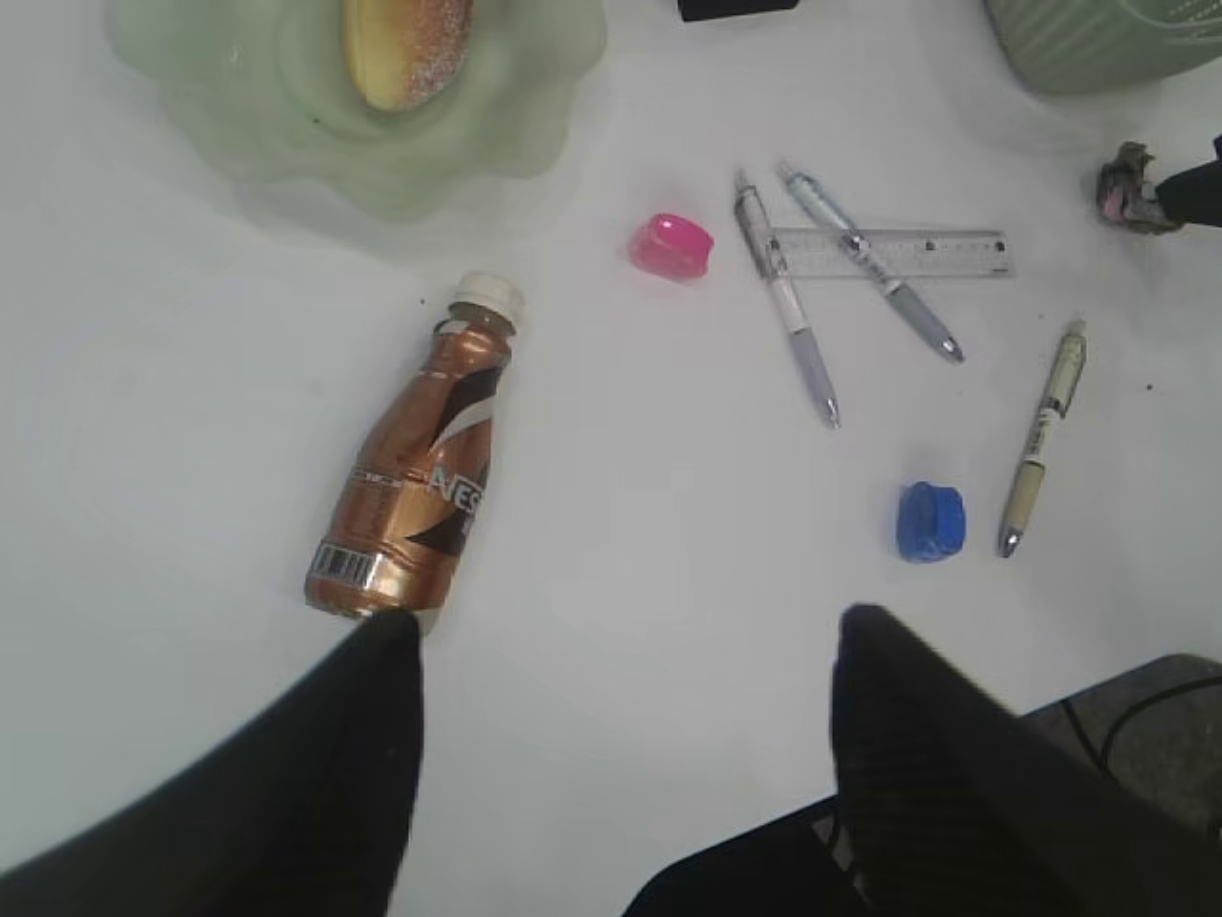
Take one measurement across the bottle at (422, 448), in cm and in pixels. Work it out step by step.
Physical span ~ 5.2 cm
Opposite edges: (375, 429), (487, 474)
Span in the image = sqrt((487 - 375)**2 + (474 - 429)**2) = 121 px
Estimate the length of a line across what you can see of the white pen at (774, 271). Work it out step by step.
Physical span ~ 14.9 cm
Opposite edges: (735, 176), (838, 427)
Span in the image = sqrt((838 - 735)**2 + (427 - 176)**2) = 271 px
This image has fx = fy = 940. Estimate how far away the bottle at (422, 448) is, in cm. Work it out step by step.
Depth = focal length * physical span / span in the image = 940 * 5.2 / 121 = 40.4 cm
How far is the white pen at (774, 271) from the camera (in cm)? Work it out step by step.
Depth = focal length * physical span / span in the image = 940 * 14.9 / 271 = 51.7 cm
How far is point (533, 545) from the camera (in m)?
0.46
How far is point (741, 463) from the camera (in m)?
0.49
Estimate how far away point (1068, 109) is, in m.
0.58
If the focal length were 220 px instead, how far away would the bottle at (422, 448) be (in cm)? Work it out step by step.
Depth = focal length * physical span / span in the image = 220 * 5.2 / 121 = 9.5 cm
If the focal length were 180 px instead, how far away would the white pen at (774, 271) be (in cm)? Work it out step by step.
Depth = focal length * physical span / span in the image = 180 * 14.9 / 271 = 9.9 cm
